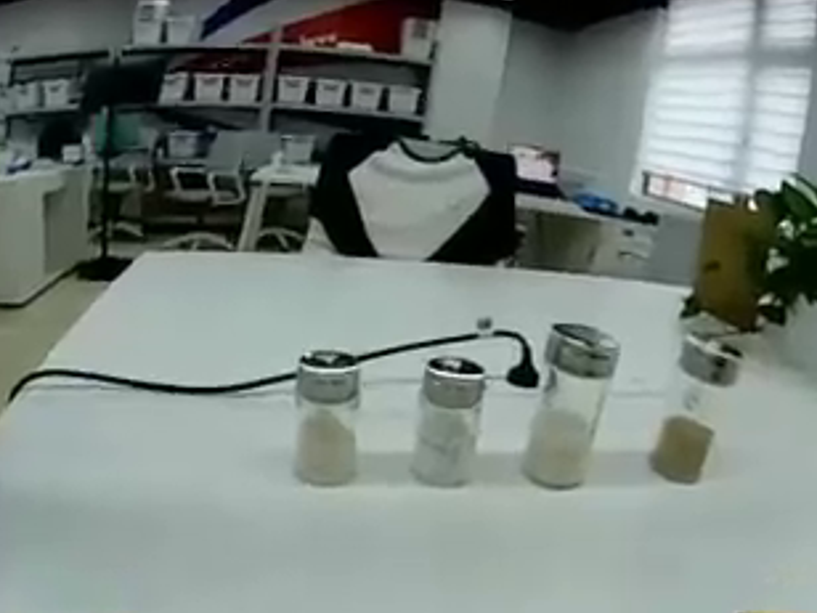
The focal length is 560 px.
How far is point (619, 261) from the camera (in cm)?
296.0
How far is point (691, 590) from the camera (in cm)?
33.9
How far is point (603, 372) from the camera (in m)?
0.404
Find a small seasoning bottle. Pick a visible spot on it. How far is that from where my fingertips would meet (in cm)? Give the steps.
Where the fingertips would meet: pixel (437, 598), depth ≈ 12.4 cm
Small seasoning bottle: pixel (449, 402), depth ≈ 39.3 cm
Ahead = object depth − fingertip depth = 39.3 − 12.4 = 26.9 cm
Right of the fingertips ≈ 0.3 cm
Down from the fingertips ≈ -3.7 cm
Straight-line distance = √(ahead² + right² + down²) = √(26.9² + 0.3² + (-3.7)²) = 27.2 cm
